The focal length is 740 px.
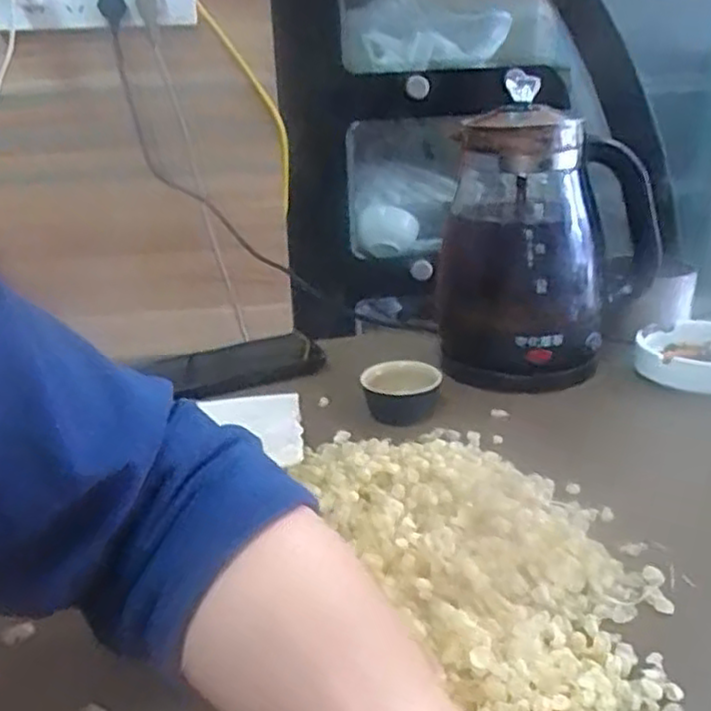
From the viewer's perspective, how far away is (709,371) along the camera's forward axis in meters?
0.549

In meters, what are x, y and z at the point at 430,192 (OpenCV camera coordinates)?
(0.105, -0.227, 1.026)

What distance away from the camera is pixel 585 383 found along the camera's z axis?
0.595 meters

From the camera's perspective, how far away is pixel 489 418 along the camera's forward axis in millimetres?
552

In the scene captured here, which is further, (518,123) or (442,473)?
(518,123)

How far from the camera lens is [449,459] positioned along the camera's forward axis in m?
0.439

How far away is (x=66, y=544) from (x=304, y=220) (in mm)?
1027

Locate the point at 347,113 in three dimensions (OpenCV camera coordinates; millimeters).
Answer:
(-12, -350, 1068)

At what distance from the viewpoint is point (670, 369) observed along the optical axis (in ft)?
1.861

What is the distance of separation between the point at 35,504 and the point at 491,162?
0.421 metres

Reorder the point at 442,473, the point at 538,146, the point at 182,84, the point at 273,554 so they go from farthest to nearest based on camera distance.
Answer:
the point at 182,84 → the point at 538,146 → the point at 442,473 → the point at 273,554

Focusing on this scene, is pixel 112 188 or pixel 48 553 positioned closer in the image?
pixel 48 553

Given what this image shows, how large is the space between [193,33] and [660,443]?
717 millimetres

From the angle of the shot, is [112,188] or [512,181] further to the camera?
[112,188]

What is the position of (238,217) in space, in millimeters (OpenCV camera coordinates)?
(-155, -182, 974)

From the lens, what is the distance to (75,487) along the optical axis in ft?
0.795

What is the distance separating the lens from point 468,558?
1.177 feet

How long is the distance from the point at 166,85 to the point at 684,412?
702mm

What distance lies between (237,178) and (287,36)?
0.774 feet

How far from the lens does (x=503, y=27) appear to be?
104.1 centimetres

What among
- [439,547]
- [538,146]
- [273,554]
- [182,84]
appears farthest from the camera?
[182,84]

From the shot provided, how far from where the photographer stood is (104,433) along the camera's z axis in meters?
0.251

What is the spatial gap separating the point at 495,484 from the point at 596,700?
14.4 centimetres
